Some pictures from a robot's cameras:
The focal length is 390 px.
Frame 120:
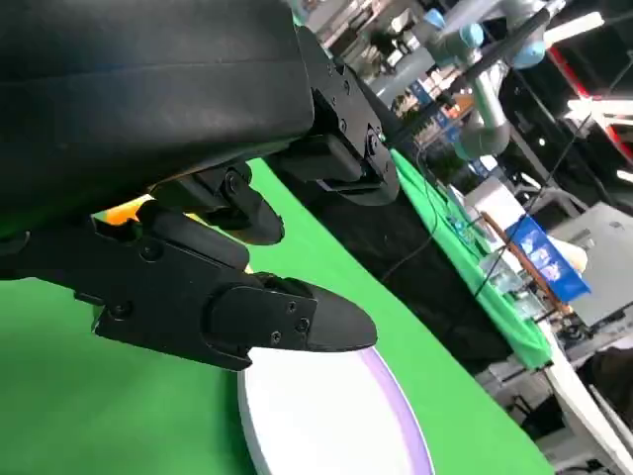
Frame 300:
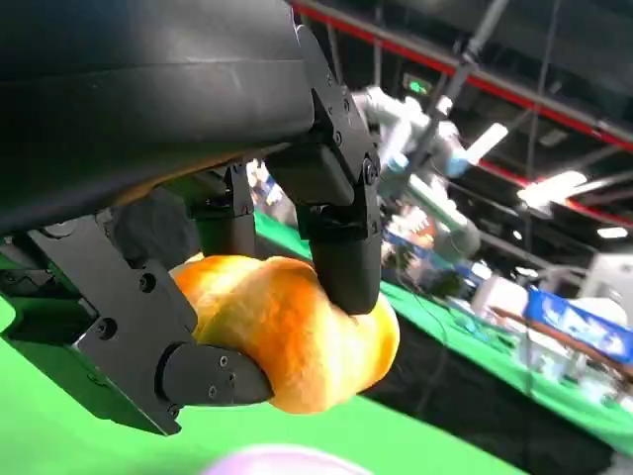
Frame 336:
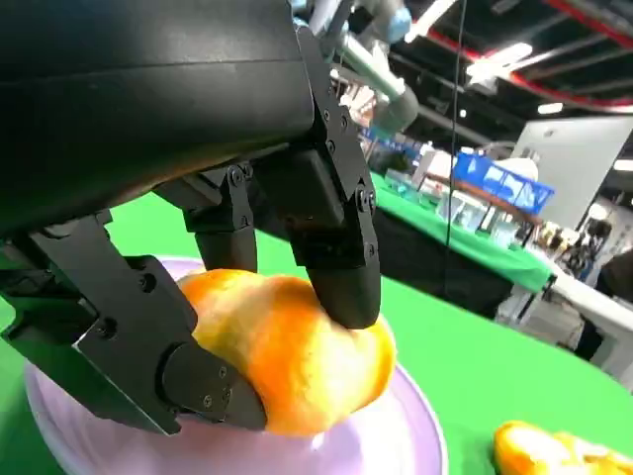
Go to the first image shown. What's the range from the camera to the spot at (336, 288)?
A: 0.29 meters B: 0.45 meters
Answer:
B
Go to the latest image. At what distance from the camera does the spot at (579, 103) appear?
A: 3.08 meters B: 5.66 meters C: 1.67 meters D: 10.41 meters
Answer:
B
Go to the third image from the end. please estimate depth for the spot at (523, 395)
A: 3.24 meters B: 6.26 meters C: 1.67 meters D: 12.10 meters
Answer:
A
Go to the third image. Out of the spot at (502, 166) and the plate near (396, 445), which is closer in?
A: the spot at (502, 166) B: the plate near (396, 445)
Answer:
B
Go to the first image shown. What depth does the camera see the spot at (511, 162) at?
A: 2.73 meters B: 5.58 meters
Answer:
B
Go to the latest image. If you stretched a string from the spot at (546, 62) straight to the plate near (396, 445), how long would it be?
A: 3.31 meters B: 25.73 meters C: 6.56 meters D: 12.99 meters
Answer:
C
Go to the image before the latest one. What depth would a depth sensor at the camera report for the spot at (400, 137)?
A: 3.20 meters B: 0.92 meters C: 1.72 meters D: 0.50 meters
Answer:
C
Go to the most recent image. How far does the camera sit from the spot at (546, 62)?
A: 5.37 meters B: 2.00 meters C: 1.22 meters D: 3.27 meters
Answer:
A
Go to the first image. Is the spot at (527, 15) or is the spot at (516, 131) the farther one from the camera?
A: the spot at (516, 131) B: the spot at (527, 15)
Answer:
A
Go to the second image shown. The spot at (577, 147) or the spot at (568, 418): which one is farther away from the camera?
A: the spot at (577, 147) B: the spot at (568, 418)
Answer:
A
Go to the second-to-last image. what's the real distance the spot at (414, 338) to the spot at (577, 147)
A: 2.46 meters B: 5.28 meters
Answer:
B
